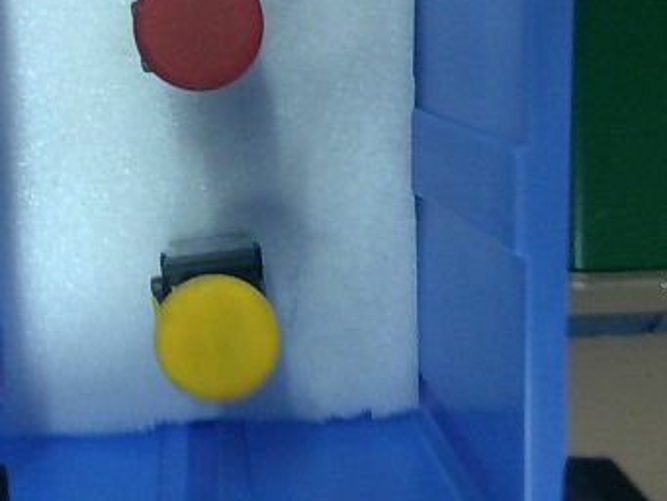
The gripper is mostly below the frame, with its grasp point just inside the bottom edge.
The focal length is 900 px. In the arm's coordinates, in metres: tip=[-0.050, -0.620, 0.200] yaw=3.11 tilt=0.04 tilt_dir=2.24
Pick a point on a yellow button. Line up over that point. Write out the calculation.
Yellow button: at (218, 339)
Spot straight below the gripper: (236, 281)
Error right in the picture ~ -0.006 m
Error up in the picture ~ -0.018 m
Picture right, in the arm's axes = (cos(yaw), sin(yaw)) = (cos(3.11), sin(3.11)) = (-1.000, 0.032)
Picture up, in the arm's axes = (-sin(yaw), cos(yaw)) = (-0.032, -1.000)
Move = error right * picture right + error up * picture up = -0.006 * (-1.000, 0.032) + (-0.018) * (-0.032, -1.000) = (0.007, 0.018) m
Goal = tip + move = (-0.050, -0.620) + (0.007, 0.018) = (-0.043, -0.602) m
Distance to move = sqrt(0.007**2 + 0.018**2) = 0.019 m
Lined up before the move (within 0.02 m)? 0.019 < 0.02, so yes
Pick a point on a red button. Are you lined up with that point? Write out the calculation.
Red button: at (196, 12)
Spot straight below the gripper: (236, 281)
Error right in the picture ~ -0.012 m
Error up in the picture ~ 0.086 m
Picture right, in the arm's axes = (cos(yaw), sin(yaw)) = (cos(3.11), sin(3.11)) = (-1.000, 0.032)
Picture up, in the arm's axes = (-sin(yaw), cos(yaw)) = (-0.032, -1.000)
Move = error right * picture right + error up * picture up = -0.012 * (-1.000, 0.032) + 0.086 * (-0.032, -1.000) = (0.009, -0.086) m
Goal = tip + move = (-0.050, -0.620) + (0.009, -0.086) = (-0.041, -0.706) m
Distance to move = sqrt(0.009**2 + (-0.086)**2) = 0.086 m
Lined up (within 0.02 m)? 0.086 >= 0.02, so no
